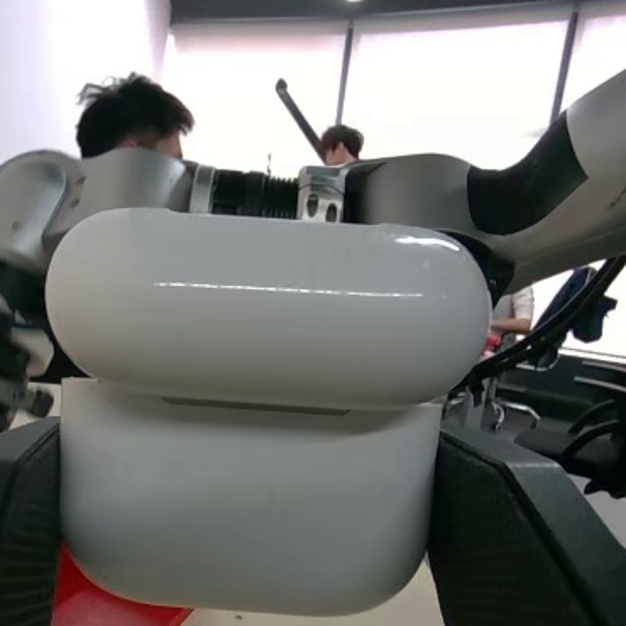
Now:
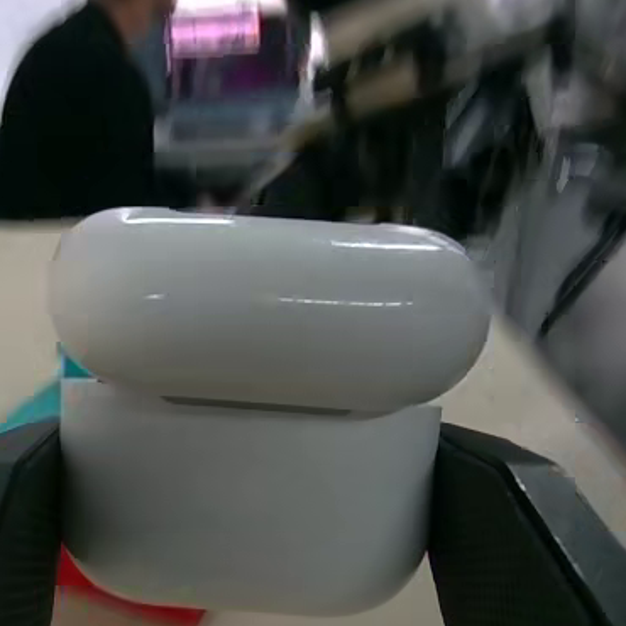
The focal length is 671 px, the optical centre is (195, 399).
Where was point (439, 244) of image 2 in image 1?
on the gripper
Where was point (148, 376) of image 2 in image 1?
moved
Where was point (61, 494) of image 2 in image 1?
on the gripper
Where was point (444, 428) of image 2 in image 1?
on the gripper
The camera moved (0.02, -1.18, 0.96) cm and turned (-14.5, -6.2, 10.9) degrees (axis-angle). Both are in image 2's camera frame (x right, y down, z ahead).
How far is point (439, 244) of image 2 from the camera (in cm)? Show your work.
In image 1: it moves with the camera, so can't triangulate
Depth by eye ~ 7.9 cm
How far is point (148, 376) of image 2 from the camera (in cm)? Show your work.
In image 1: it moved, so can't triangulate
Depth by eye ~ 7.9 cm
